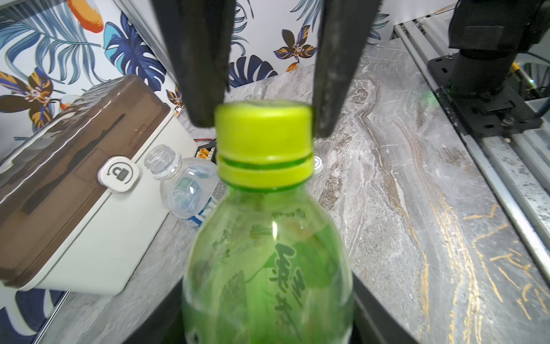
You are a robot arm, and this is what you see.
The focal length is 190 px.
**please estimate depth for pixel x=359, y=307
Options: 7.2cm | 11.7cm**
7.2cm

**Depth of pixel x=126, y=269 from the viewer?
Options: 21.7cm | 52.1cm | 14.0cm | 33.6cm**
33.6cm

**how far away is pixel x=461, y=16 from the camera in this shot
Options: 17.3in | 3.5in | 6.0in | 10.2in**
10.2in

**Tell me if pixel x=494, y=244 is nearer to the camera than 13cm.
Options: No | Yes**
No

